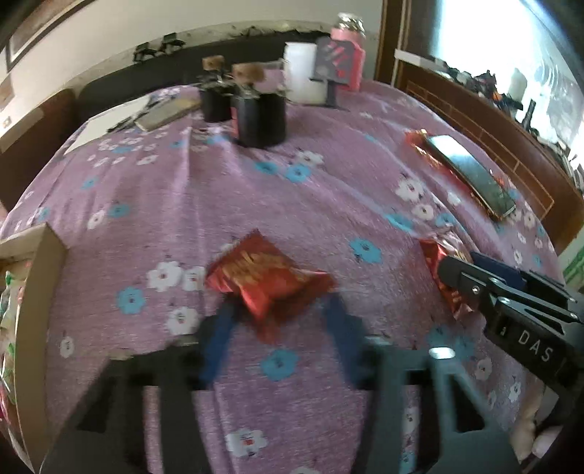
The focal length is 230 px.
The extra depth of point (186, 183) over point (177, 383) is 5.1 inches.
The distance from the camera to point (156, 283) is 5.1 inches.
The camera is separated from point (392, 313) by 4.7 inches.
The Euclidean distance from point (156, 283) to point (412, 156) measures 11.1 inches.
The range from the camera to point (423, 74) is 28.7 inches.
In this image, the depth of point (247, 350) is roughly 4.3 inches.
As far as I can tell, point (412, 156) is 8.6 inches from the camera.
Point (392, 313) lies at a distance from point (423, 74) of about 49.1 inches.
